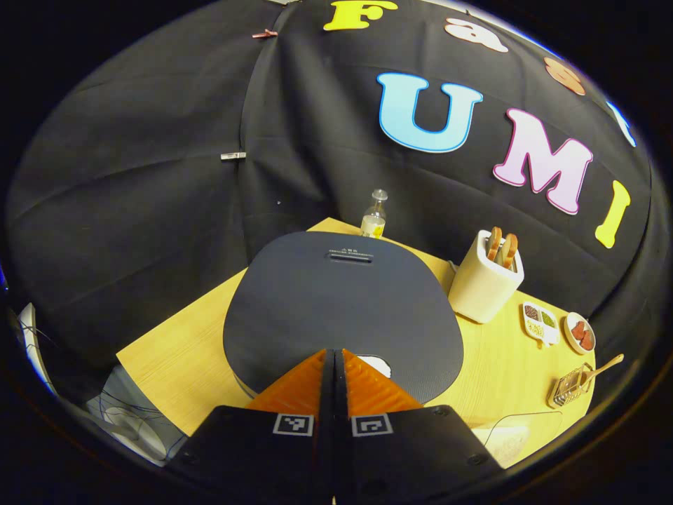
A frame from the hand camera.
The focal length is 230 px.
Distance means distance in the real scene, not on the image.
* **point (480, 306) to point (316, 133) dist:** 75 centimetres
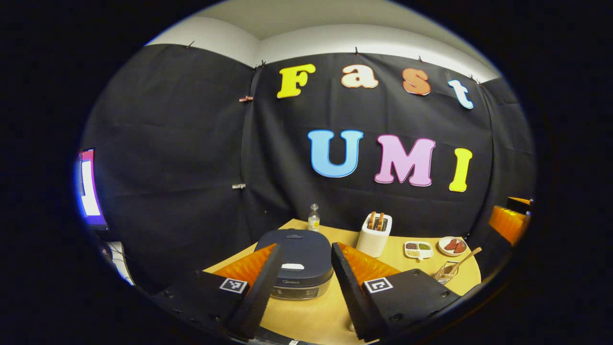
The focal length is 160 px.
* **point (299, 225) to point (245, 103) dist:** 108 centimetres
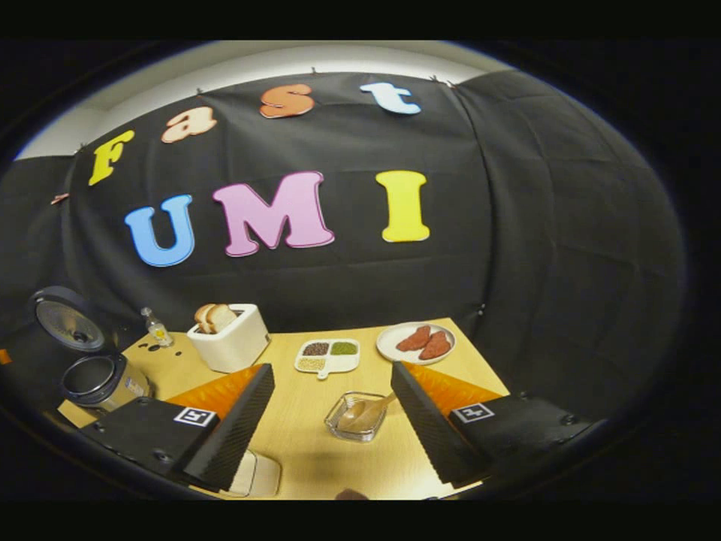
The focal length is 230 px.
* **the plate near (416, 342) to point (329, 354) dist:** 23 centimetres
